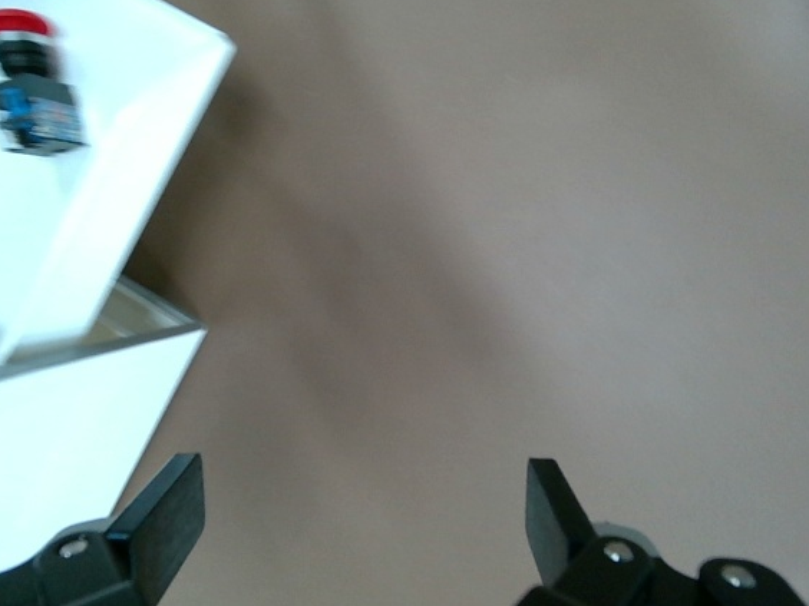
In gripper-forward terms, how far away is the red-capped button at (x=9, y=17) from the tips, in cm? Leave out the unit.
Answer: 17.5
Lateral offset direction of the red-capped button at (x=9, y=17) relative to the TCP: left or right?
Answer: left
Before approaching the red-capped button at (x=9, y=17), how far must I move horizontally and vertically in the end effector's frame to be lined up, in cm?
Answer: left 21.5, then up 18.5
